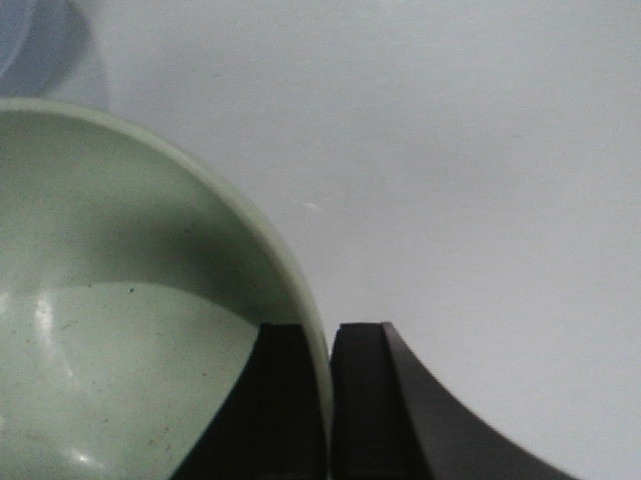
what is distance of the point at <114, 287> to the camera
Answer: 0.161 metres
Tell me the distance from the viewpoint to the point at <384, 357>.
Answer: 0.101 metres
I need to know if the point at <445, 248> is closer than 0.34 metres to the camera. (yes/no)
Answer: yes
Which is further off, the point at <129, 86> or the point at <460, 404>?
Answer: the point at <129, 86>
